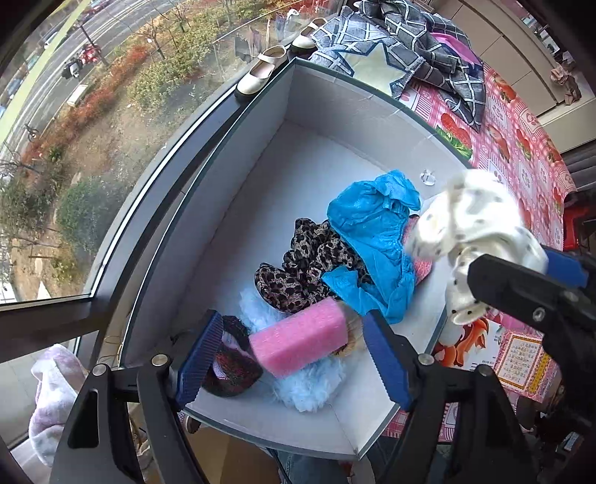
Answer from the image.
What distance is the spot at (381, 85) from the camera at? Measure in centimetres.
25.1
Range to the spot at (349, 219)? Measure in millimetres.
187
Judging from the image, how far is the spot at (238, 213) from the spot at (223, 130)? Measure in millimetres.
536
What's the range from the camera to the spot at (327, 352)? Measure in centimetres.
17.2
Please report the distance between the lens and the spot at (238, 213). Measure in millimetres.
224
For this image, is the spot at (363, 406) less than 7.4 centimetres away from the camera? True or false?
False
